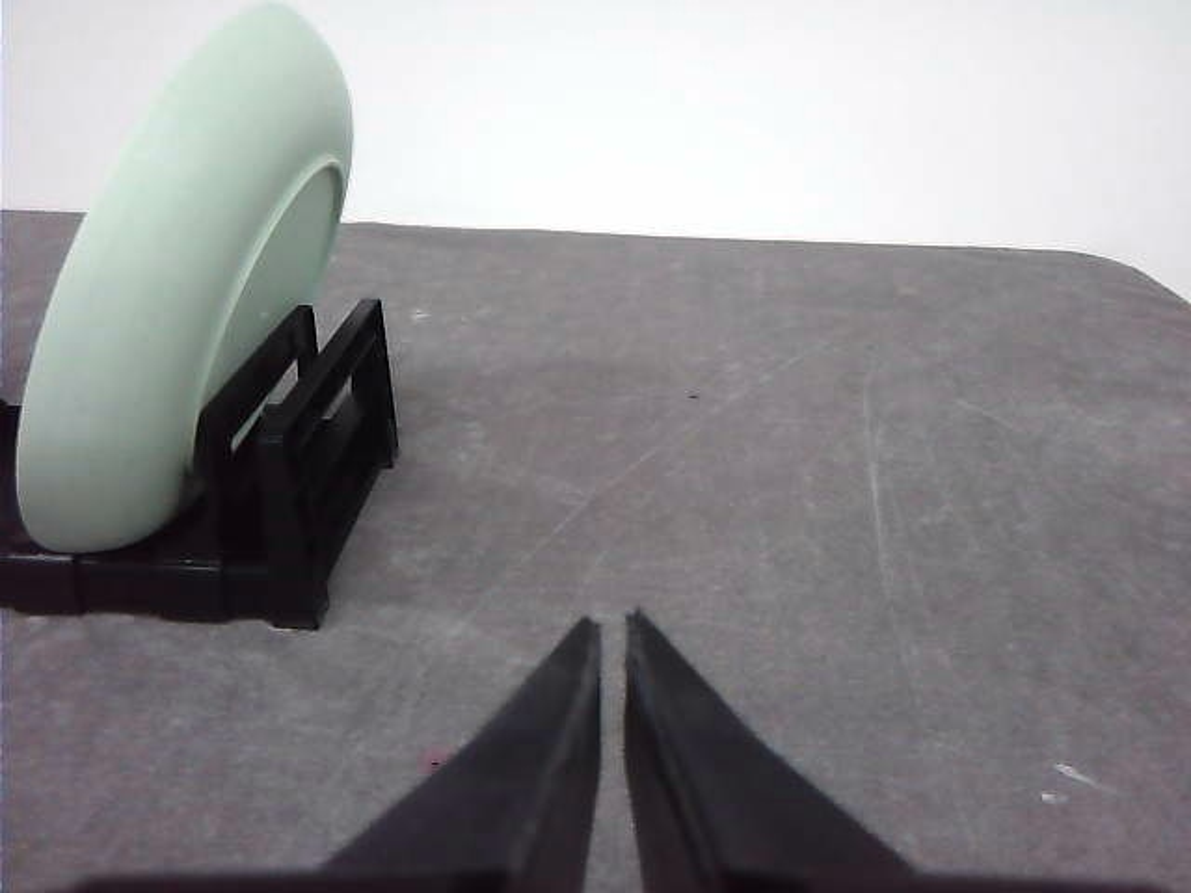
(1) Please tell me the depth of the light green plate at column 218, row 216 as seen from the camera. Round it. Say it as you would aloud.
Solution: twenty-two centimetres
